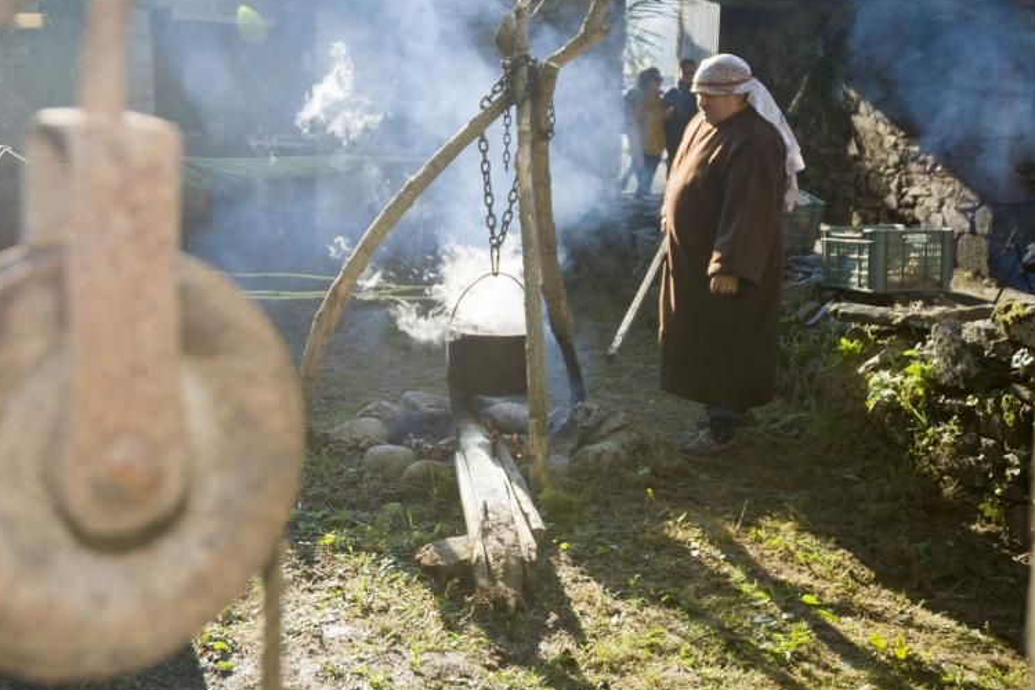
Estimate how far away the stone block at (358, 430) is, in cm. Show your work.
Opposite edges: (327, 433), (388, 430)
Actual size ≈ 37.5 cm
Apparent size = √((388 - 327)² + (433 - 430)²) = 61 px
Focal length ≈ 960 px
Distance from the camera = focal length × actual size / apparent size = 960 × 37.5 / 61 = 590.2 cm
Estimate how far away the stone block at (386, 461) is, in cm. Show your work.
Opposite edges: (363, 454), (415, 461)
Actual size ≈ 30.3 cm
Apparent size = √((415 - 363)² + (461 - 454)²) = 52 px
Distance from the camera = focal length × actual size / apparent size = 960 × 30.3 / 52 = 559.4 cm
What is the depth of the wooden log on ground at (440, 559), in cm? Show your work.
Opposite edges: (414, 557), (473, 557)
Actual size ≈ 27.0 cm
Apparent size = 473 - 414 = 59 px
Distance from the camera = focal length × actual size / apparent size = 960 × 27.0 / 59 = 439.3 cm
